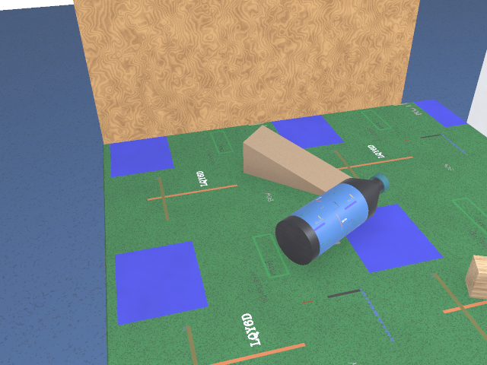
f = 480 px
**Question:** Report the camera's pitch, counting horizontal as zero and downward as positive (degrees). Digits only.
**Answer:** 35

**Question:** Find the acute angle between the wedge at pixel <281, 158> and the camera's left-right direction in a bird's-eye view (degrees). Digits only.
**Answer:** 30

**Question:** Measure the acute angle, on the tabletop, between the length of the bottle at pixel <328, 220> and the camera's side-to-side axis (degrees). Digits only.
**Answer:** 43

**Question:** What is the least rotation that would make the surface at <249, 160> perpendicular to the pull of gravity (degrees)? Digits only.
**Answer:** 90

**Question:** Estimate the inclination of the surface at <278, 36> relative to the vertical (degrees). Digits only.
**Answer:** 0

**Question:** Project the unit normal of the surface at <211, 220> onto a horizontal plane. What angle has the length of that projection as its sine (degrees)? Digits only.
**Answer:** 0

